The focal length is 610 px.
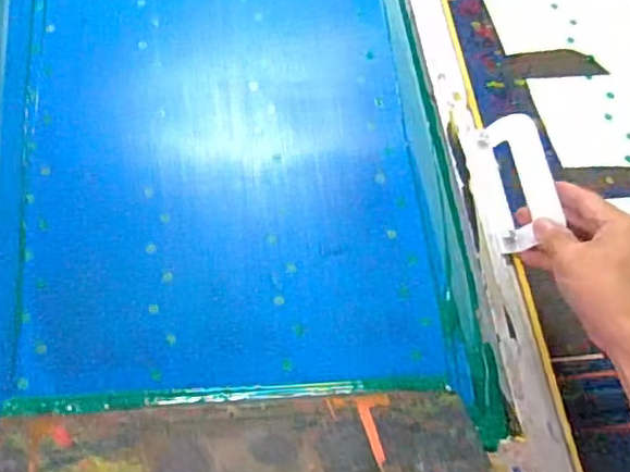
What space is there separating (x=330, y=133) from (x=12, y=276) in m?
0.334

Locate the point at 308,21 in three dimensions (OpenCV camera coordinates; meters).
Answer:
(-0.011, -0.236, 0.669)

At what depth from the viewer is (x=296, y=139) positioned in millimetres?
611

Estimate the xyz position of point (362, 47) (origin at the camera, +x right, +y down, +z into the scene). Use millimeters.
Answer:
(46, -202, 664)

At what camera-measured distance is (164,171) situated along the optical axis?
0.570 metres

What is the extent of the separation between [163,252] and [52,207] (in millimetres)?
114

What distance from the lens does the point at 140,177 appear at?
0.566 meters

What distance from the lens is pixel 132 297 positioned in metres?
0.531

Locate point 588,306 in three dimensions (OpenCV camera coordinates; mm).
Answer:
(193, 49, 500)

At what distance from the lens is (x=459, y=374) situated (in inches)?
22.01

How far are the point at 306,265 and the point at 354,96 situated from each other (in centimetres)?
19.1

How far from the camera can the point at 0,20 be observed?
0.595 m

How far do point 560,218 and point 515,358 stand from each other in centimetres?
12.4

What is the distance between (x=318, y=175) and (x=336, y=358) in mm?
174

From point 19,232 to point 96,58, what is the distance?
8.05 inches

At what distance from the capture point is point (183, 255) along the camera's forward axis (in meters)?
0.551

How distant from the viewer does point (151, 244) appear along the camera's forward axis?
548mm

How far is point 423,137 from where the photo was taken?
24.91 inches
